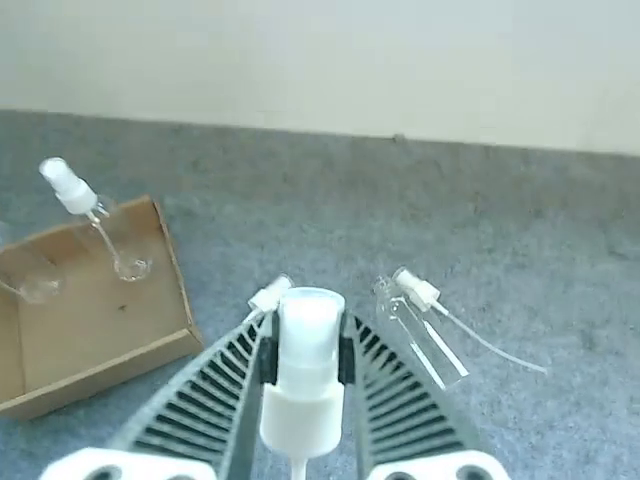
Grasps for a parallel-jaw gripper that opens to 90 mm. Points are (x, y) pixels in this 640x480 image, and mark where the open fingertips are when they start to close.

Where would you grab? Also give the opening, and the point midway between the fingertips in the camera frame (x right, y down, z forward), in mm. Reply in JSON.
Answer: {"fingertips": [[401, 308], [428, 277]], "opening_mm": 41, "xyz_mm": [76, 48, 410]}

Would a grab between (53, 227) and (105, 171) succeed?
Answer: Yes

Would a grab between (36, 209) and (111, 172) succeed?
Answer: Yes

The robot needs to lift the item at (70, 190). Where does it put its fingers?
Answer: [[47, 217], [105, 176]]

